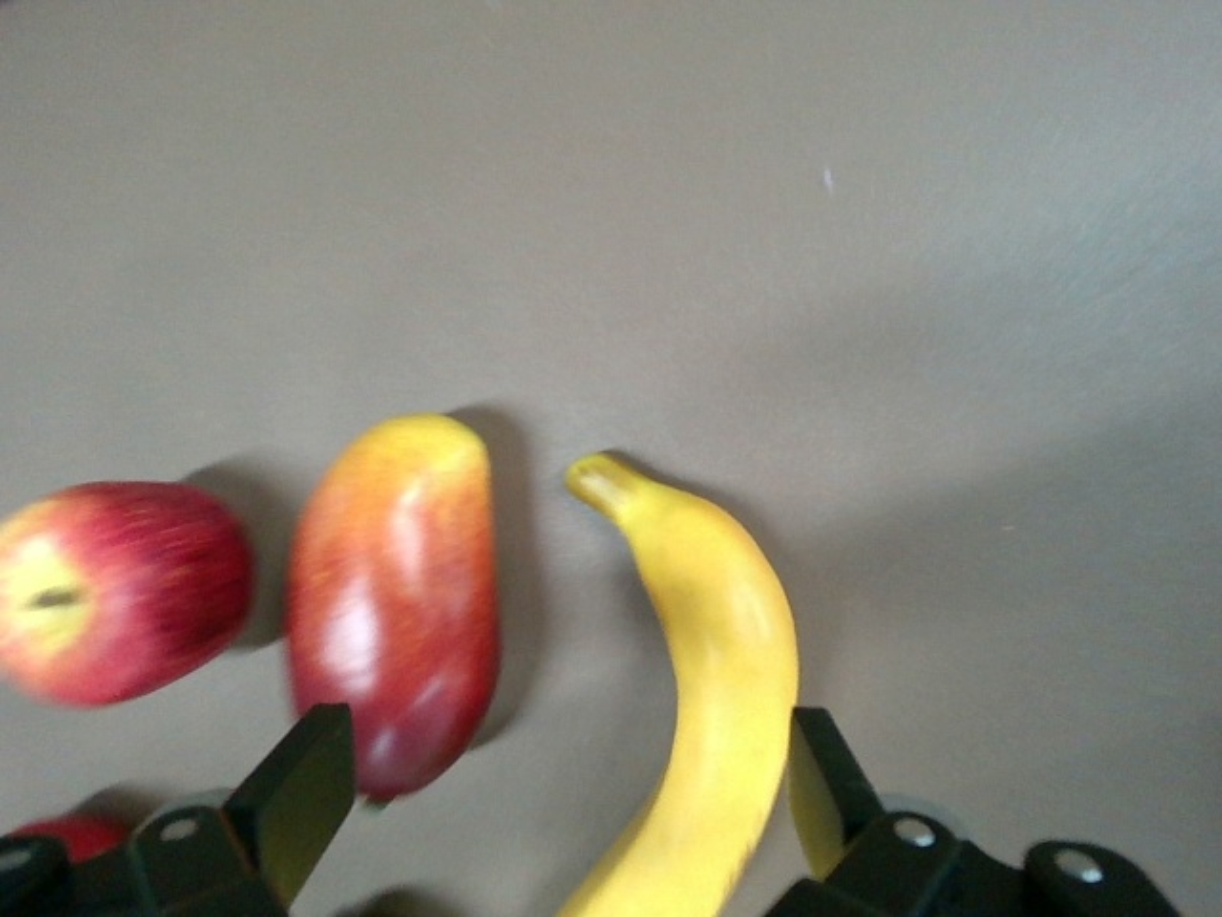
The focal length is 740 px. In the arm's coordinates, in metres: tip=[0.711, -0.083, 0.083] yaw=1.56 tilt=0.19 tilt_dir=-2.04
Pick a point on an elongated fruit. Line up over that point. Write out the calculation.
Elongated fruit: pixel (392, 577)
Spot straight below the gripper: (631, 646)
Error right in the picture ≈ -0.059 m
Error up in the picture ≈ 0.032 m
Picture right, in the arm's axes = (cos(yaw), sin(yaw)) = (cos(1.56), sin(1.56)) = (0.011, 1.000)
Picture up, in the arm's axes = (-sin(yaw), cos(yaw)) = (-1.000, 0.011)
Move = error right × picture right + error up × picture up = -0.059 × (0.011, 1.000) + 0.032 × (-1.000, 0.011) = (-0.033, -0.059) m
New position = tip + move = (0.711, -0.083) + (-0.033, -0.059) = (0.678, -0.142) m
Distance to move = √((-0.033)² + (-0.059)²) = 0.068 m
Already lined up (within 0.02 m)? 0.068 ≥ 0.02, so no
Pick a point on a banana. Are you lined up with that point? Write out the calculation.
Banana: pixel (676, 860)
Spot straight below the gripper: (631, 646)
Error right in the picture ≈ 0.018 m
Error up in the picture ≈ -0.054 m
Picture right, in the arm's axes = (cos(yaw), sin(yaw)) = (cos(1.56), sin(1.56)) = (0.011, 1.000)
Picture up, in the arm's axes = (-sin(yaw), cos(yaw)) = (-1.000, 0.011)
Move = error right × picture right + error up × picture up = 0.018 × (0.011, 1.000) + (-0.054) × (-1.000, 0.011) = (0.054, 0.017) m
New position = tip + move = (0.711, -0.083) + (0.054, 0.017) = (0.765, -0.066) m
Distance to move = √(0.054² + 0.017²) = 0.057 m
Lined up (within 0.02 m)? 0.057 ≥ 0.02, so no
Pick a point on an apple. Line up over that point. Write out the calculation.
Apple: pixel (125, 574)
Spot straight below the gripper: (631, 646)
Error right in the picture ≈ -0.139 m
Error up in the picture ≈ 0.033 m
Picture right, in the arm's axes = (cos(yaw), sin(yaw)) = (cos(1.56), sin(1.56)) = (0.011, 1.000)
Picture up, in the arm's axes = (-sin(yaw), cos(yaw)) = (-1.000, 0.011)
Move = error right × picture right + error up × picture up = -0.139 × (0.011, 1.000) + 0.033 × (-1.000, 0.011) = (-0.035, -0.139) m
New position = tip + move = (0.711, -0.083) + (-0.035, -0.139) = (0.676, -0.222) m
Distance to move = √((-0.035)² + (-0.139)²) = 0.143 m
Already lined up (within 0.02 m)? 0.143 ≥ 0.02, so no
